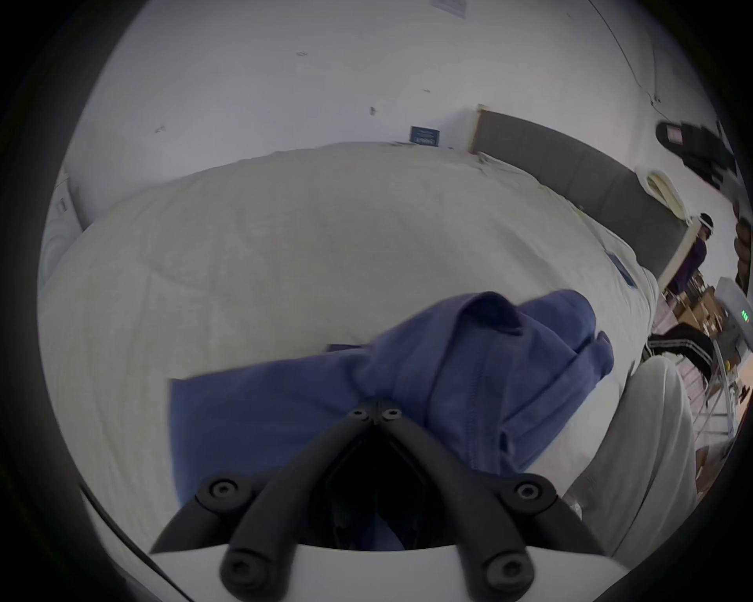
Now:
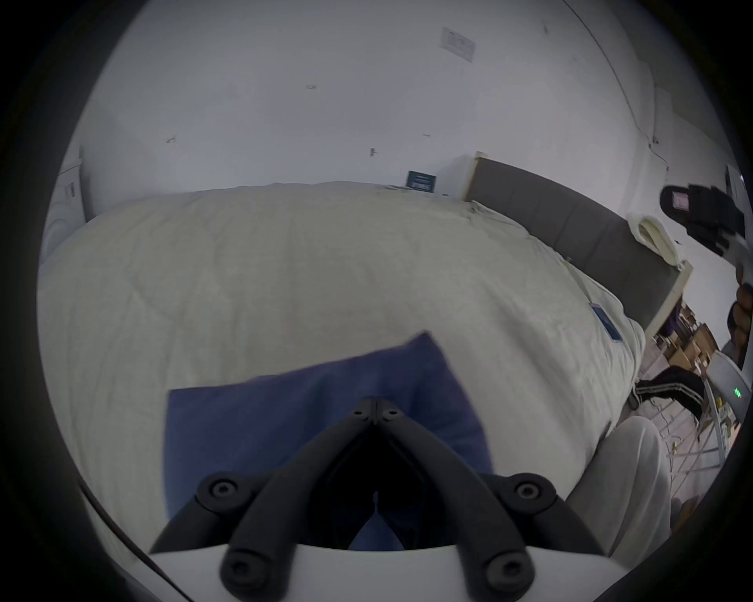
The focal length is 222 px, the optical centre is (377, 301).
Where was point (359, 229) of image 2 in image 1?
[378, 183]
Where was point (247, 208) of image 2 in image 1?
[256, 176]
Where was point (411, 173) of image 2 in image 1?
[413, 128]
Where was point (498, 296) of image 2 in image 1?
[522, 239]
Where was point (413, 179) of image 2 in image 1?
[417, 134]
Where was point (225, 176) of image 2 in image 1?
[222, 153]
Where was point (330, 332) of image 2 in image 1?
[379, 276]
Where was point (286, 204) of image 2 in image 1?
[295, 167]
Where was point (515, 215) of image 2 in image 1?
[524, 166]
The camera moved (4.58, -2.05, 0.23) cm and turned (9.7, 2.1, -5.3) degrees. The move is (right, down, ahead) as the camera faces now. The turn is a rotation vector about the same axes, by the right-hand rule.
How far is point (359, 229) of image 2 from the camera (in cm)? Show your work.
In image 1: (378, 183)
Lens distortion: too large to triangulate
Estimated depth ≈ 47.7 cm
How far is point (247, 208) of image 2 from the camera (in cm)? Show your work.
In image 1: (256, 176)
Lens distortion: too large to triangulate
Estimated depth ≈ 50.2 cm
